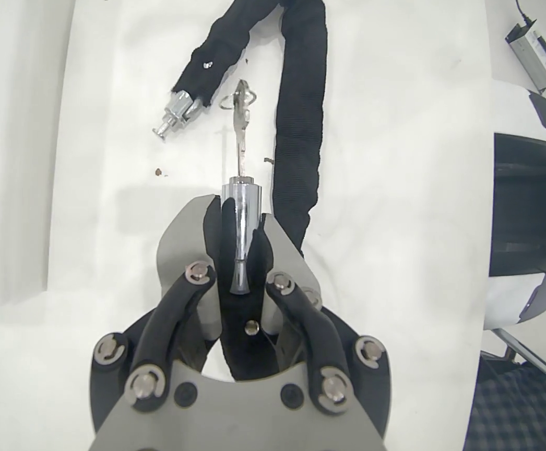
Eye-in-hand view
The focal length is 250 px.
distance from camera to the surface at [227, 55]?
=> 16.2 centimeters.
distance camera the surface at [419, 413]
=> 22.9 centimeters.
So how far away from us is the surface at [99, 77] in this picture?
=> 15.8 centimeters.
